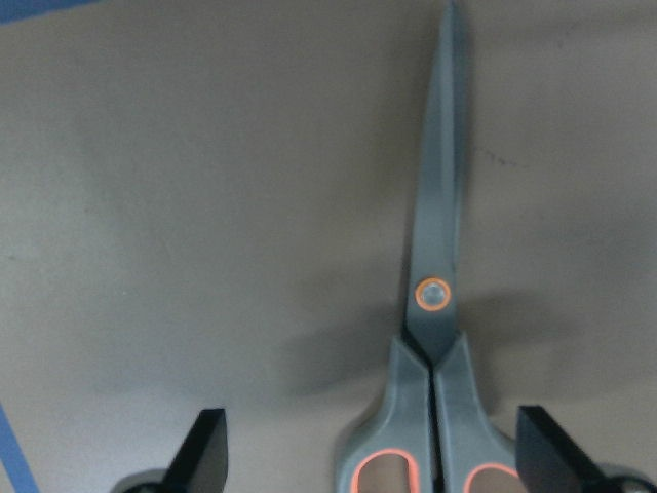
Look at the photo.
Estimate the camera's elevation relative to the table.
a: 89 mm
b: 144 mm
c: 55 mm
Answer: b
